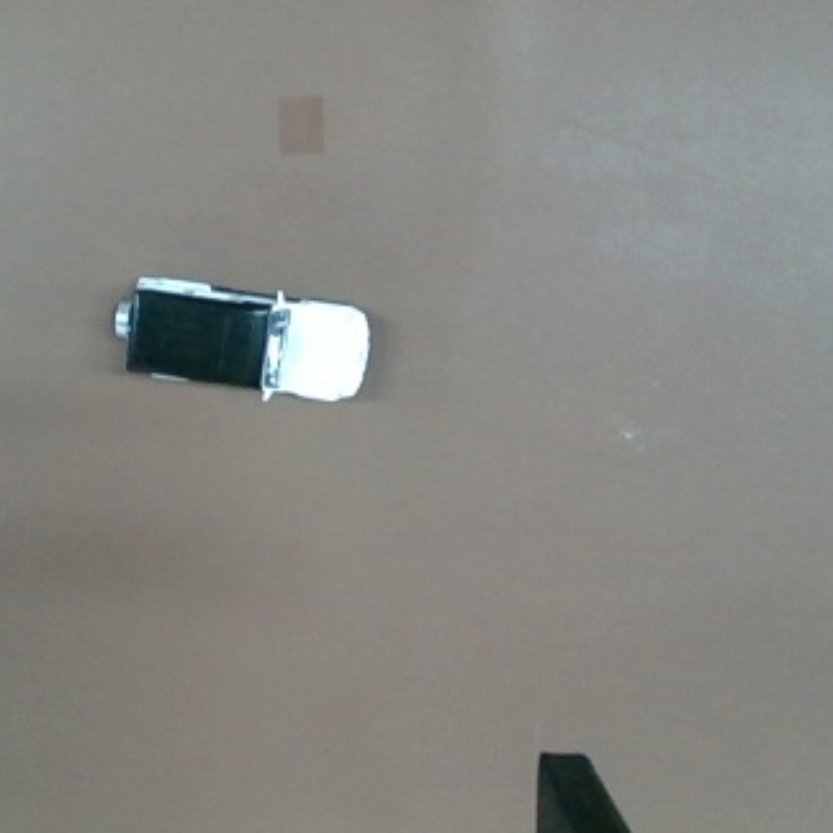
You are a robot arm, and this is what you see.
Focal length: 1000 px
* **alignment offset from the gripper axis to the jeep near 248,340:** left by 0.02 metres / up by 0.06 metres
